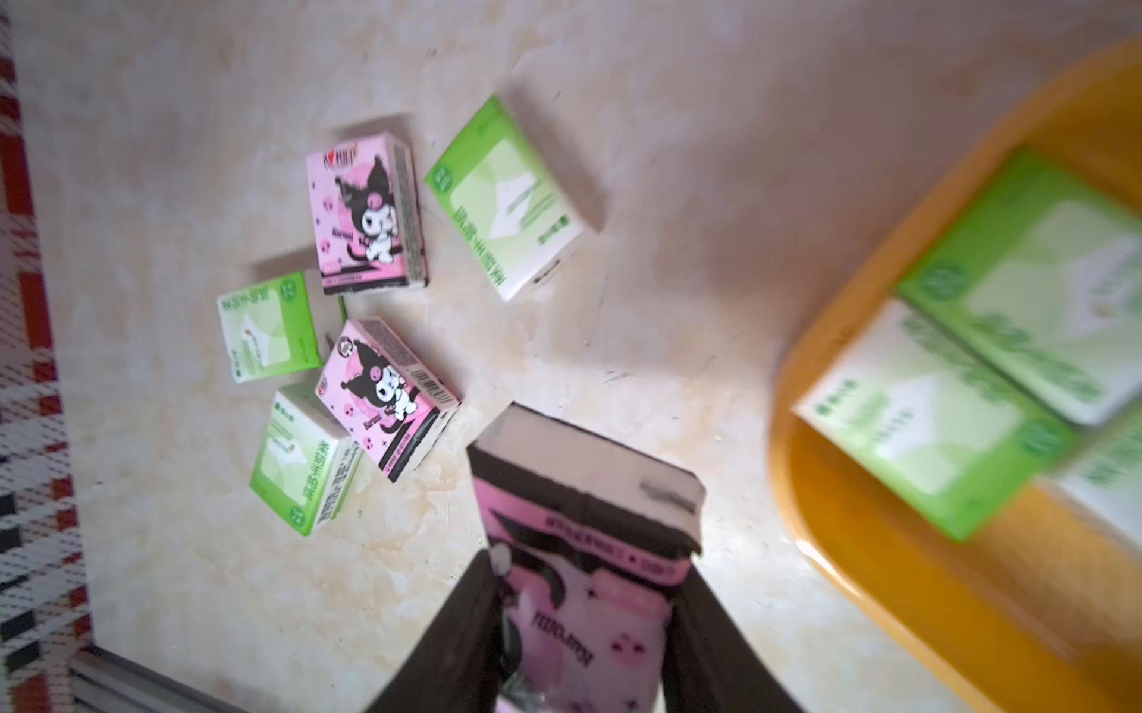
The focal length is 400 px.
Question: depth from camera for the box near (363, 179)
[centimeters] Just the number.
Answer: 21

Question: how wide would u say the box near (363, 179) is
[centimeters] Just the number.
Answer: 6

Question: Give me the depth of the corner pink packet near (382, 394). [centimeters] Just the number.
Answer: 22

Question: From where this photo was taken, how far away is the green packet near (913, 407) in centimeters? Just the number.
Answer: 14

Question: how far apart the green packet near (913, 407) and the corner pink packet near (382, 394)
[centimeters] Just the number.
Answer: 24

